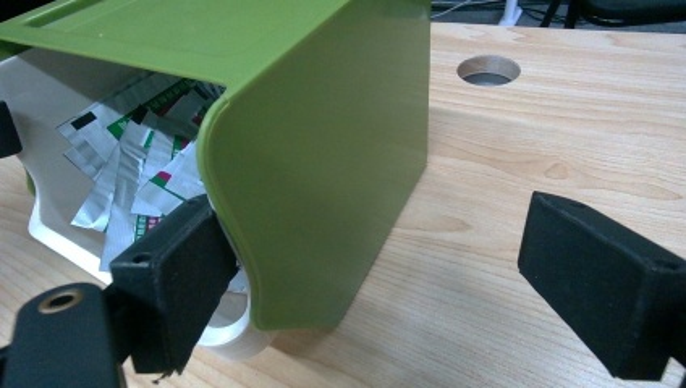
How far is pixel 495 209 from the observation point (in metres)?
0.199

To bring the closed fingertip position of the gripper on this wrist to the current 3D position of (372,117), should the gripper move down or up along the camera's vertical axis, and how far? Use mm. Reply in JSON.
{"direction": "up", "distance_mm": 38}

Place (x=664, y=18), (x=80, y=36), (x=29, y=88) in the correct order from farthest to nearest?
(x=664, y=18) > (x=29, y=88) > (x=80, y=36)

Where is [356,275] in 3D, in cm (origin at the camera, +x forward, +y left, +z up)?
(16.9, -0.7, -3.9)

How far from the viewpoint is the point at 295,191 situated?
10.2cm

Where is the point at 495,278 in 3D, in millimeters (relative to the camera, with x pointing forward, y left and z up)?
(171, -76, -41)

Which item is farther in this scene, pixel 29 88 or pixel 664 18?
pixel 664 18

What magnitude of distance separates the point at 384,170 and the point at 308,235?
60 millimetres

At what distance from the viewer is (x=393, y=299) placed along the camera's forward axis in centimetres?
17.2

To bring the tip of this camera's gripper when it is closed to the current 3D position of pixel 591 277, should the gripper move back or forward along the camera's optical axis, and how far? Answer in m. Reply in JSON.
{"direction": "back", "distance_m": 0.041}

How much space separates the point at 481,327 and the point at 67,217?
194mm

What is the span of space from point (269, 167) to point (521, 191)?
169 millimetres

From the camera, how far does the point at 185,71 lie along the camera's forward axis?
8.2 cm

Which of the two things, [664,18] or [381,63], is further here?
[664,18]

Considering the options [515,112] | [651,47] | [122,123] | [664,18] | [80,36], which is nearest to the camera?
[80,36]

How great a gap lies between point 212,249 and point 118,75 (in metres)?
0.137

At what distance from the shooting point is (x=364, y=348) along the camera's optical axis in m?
0.159

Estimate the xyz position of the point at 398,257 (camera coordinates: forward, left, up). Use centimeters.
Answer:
(18.8, -3.1, -3.4)

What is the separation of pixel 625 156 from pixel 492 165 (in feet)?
0.251

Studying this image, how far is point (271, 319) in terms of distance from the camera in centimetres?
11.0

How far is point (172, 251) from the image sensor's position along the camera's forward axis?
0.064 metres

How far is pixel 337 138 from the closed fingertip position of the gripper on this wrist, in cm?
2.9

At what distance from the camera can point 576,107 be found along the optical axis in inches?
9.64

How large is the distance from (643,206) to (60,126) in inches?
11.30

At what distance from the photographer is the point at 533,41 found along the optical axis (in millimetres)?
313

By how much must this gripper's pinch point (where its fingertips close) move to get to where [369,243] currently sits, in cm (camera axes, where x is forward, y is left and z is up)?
(5.9, -0.5, -1.5)

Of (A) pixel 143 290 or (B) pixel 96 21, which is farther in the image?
(B) pixel 96 21
